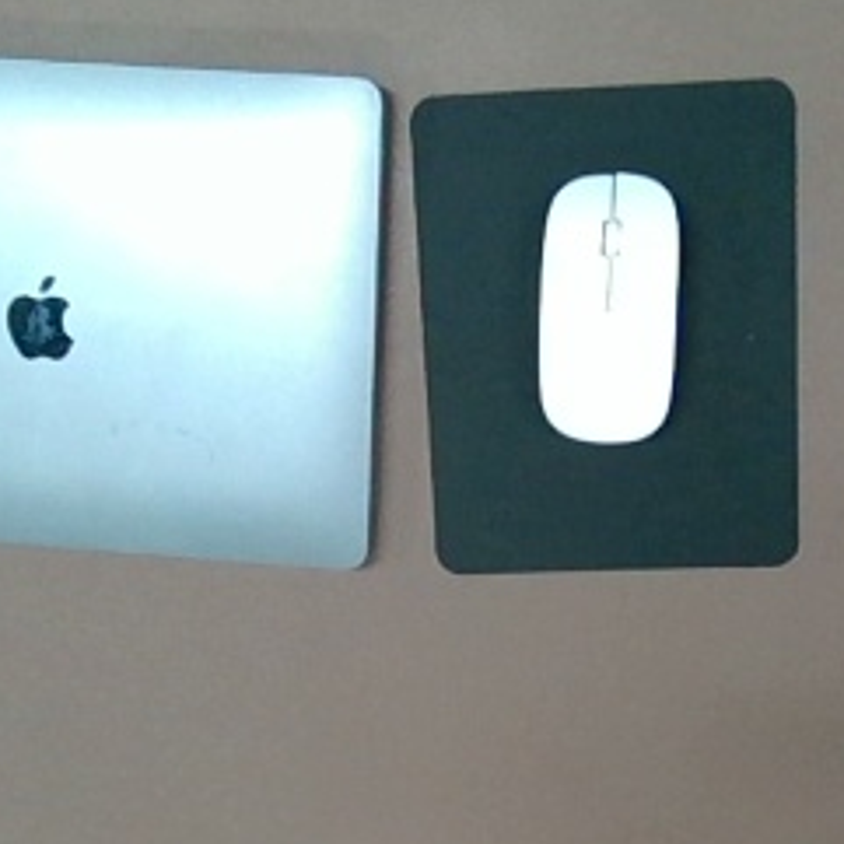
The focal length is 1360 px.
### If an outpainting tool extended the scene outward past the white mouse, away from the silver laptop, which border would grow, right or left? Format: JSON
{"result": "right"}

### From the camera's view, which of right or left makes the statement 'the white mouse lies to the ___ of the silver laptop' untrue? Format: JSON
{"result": "left"}

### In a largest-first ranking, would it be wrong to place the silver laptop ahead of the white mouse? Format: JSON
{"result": "no"}

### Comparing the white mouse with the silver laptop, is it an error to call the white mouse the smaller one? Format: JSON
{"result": "no"}

